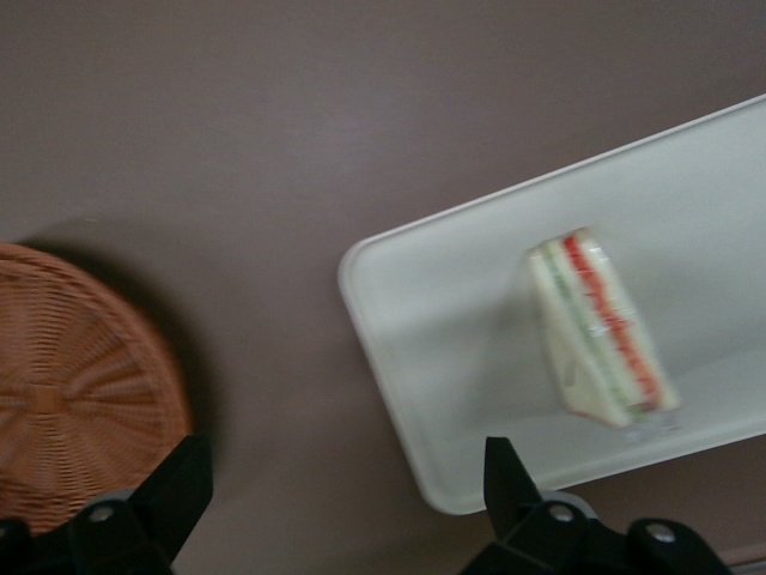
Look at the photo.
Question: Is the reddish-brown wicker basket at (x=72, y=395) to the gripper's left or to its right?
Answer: Left

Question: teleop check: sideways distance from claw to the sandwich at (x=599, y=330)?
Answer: Right 15.8 centimetres

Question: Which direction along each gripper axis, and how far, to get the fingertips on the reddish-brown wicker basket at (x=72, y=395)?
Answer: Left 26.7 centimetres, down 7.9 centimetres, forward 24.0 centimetres

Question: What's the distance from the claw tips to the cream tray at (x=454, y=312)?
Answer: 23.3 centimetres

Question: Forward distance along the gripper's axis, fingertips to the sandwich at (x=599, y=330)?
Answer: 15.3 centimetres

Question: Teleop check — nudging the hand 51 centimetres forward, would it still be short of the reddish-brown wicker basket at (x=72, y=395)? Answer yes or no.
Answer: No

